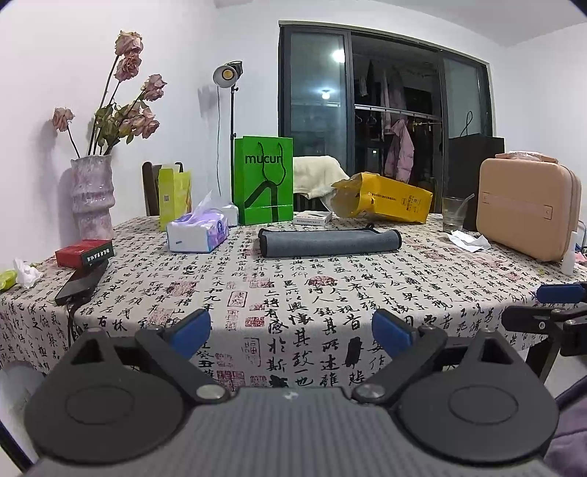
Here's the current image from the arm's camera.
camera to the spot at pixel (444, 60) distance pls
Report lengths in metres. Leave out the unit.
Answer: 2.04
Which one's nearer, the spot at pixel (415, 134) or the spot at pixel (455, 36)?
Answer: spot at pixel (455, 36)
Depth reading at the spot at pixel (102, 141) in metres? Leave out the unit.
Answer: 0.55
